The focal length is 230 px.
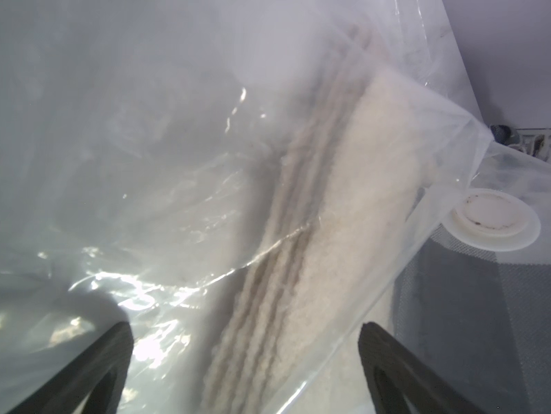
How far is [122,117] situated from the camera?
7.3cm

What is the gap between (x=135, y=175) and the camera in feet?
0.266

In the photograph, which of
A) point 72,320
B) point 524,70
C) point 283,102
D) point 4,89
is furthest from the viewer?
point 524,70

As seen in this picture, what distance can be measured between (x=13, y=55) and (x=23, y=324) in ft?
0.251

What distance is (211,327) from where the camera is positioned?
0.119 metres

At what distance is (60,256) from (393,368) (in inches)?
4.58

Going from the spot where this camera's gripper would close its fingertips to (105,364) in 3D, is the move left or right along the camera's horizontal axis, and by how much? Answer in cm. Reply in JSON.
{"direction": "left", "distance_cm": 4.7}

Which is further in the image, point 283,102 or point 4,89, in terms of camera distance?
point 283,102

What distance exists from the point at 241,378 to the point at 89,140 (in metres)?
0.128

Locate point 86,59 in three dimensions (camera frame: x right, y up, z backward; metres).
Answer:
(-0.057, 0.041, -0.063)

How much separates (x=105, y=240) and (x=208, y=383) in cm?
8.7

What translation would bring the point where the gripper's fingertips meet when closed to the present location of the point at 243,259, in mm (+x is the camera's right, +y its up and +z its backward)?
(-7, 23, -29)

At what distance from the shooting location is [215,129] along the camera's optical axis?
9.6 cm

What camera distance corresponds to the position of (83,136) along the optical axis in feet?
0.220

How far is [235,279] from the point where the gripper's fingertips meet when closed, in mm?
33

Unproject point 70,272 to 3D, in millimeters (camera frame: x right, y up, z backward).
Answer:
(-72, -22, -74)

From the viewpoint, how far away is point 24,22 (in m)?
0.053

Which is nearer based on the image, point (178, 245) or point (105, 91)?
point (105, 91)

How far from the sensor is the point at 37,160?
6.1 centimetres

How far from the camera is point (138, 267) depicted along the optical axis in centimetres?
8.9

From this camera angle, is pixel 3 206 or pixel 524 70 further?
pixel 524 70

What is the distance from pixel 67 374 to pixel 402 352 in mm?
103

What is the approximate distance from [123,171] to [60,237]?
29 millimetres

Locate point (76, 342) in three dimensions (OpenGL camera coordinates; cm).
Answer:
(-7.4, -4.7, -7.9)

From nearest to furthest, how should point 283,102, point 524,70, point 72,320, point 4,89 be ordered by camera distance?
point 4,89
point 72,320
point 283,102
point 524,70

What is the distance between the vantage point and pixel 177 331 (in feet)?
0.348

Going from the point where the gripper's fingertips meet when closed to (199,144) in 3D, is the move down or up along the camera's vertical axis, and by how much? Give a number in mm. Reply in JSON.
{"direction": "up", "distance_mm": 74}
